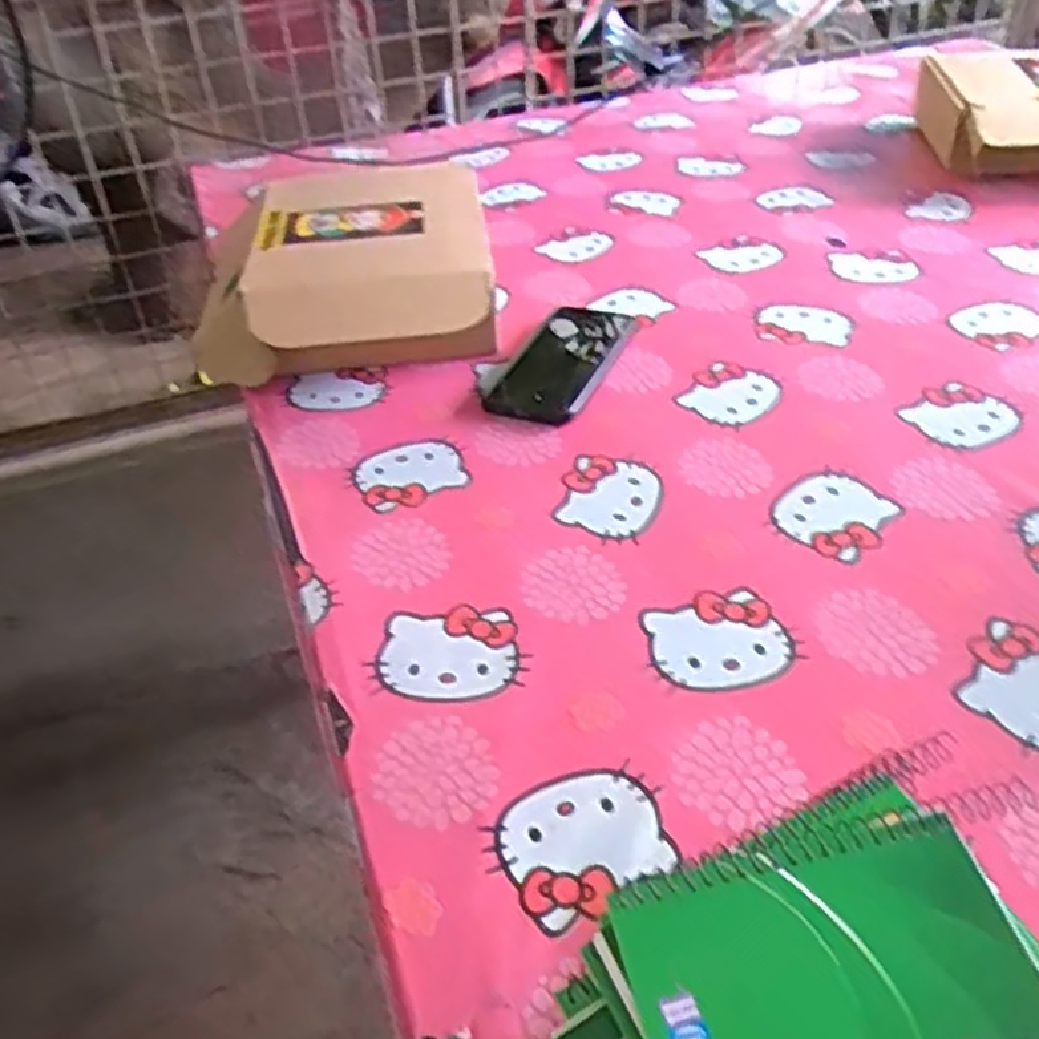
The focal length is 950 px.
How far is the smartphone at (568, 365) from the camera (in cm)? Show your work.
Opposite edges: (506, 417), (616, 313)
Real size across the view ~ 12.5 cm
Size in pixels = sqrt((616 - 506)**2 + (417 - 313)**2) = 151 px
Distance from the camera = focal length * real size / size in pixels = 950 * 12.5 / 151 = 78.6 cm
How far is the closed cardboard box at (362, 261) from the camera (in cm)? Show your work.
Opposite edges: (192, 336), (495, 336)
Real size across the view ~ 27.6 cm
Size in pixels = 495 - 192 = 303 px
Distance from the camera = focal length * real size / size in pixels = 950 * 27.6 / 303 = 86.5 cm
